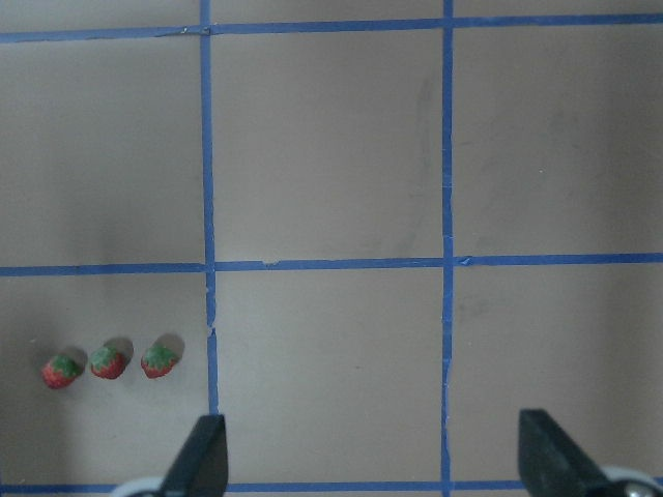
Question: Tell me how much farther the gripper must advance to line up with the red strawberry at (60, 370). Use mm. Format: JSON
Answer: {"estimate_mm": 307}

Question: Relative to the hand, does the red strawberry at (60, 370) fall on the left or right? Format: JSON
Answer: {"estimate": "left"}

